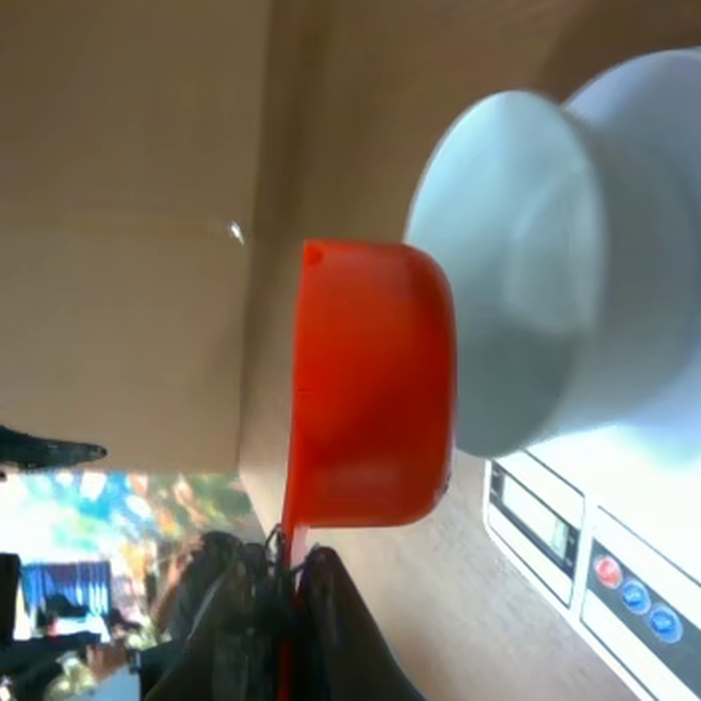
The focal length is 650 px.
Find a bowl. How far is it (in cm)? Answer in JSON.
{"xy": [550, 214], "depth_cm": 24.7}
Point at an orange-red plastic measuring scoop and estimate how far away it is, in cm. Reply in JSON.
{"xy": [372, 422], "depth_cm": 9.9}
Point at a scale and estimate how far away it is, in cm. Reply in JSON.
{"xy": [670, 514], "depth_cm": 21.4}
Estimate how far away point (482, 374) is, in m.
0.254
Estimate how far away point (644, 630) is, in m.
0.230
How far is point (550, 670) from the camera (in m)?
0.305
